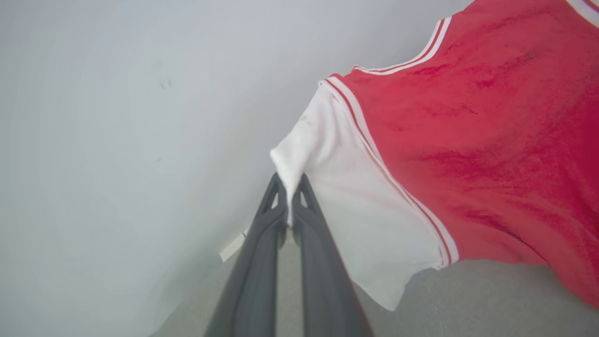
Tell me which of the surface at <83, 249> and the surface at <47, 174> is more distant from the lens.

the surface at <83, 249>

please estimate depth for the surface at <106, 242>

0.453 m

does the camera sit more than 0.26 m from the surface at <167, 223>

yes

